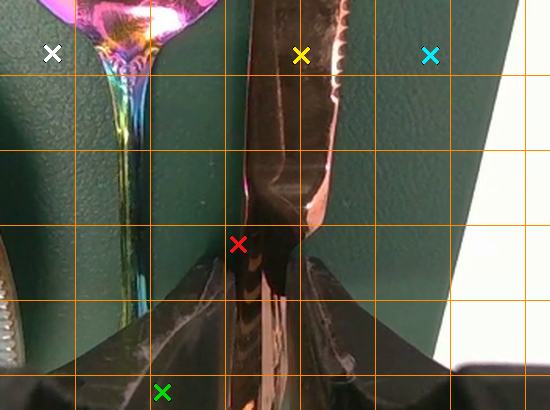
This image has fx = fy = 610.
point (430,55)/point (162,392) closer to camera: point (162,392)
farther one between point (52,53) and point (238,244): point (238,244)
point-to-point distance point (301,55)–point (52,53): 0.050 meters
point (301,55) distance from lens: 0.119 meters
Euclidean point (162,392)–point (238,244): 0.086 meters
